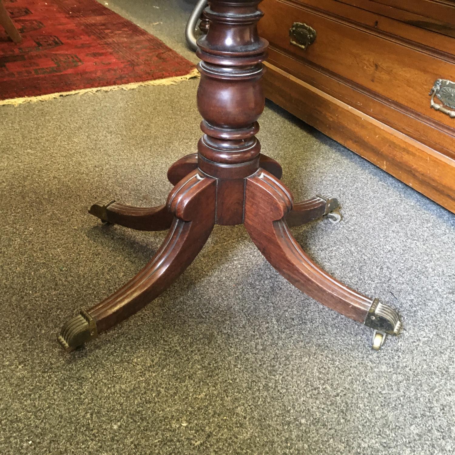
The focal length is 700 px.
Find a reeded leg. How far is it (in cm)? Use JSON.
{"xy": [159, 268], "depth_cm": 112.2}
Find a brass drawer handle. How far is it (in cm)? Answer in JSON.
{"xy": [301, 35], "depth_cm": 166.3}
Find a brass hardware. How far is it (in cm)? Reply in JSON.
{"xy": [382, 322], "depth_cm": 110.4}
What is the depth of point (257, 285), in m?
1.248
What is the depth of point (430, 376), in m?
1.099
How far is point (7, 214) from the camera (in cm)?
139.3
